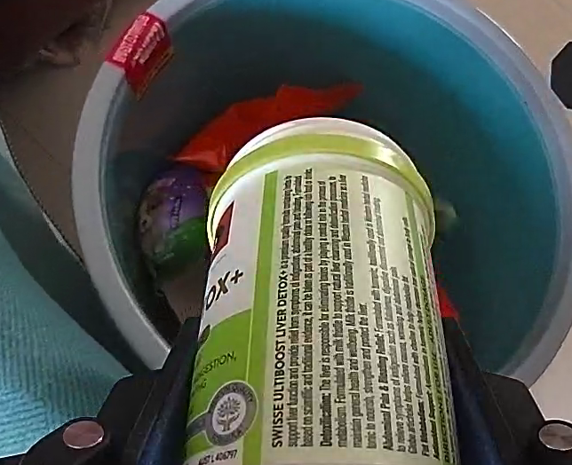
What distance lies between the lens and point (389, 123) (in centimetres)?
35.5

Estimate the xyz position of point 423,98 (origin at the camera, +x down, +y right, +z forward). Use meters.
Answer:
(-0.081, 0.083, 0.320)

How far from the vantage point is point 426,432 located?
0.083 metres

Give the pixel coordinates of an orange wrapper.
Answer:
[280,119]

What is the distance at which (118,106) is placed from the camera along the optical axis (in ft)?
0.704

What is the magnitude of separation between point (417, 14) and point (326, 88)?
0.088 m

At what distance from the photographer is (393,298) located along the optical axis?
97 millimetres

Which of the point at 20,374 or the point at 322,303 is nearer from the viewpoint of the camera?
the point at 322,303

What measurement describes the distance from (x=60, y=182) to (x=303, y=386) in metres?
0.609

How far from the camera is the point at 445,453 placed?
0.271ft

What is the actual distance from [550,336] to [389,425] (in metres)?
0.166

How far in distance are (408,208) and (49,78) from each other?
2.175 ft

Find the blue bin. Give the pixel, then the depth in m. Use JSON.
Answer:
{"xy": [564, 190], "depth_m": 0.243}

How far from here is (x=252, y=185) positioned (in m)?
0.116

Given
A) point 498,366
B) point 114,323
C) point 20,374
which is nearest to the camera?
point 20,374

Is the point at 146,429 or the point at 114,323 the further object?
the point at 114,323

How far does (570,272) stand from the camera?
0.226m

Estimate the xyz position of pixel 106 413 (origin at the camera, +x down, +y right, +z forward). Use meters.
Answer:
(0.030, -0.030, 0.084)

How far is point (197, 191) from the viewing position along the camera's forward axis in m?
0.300
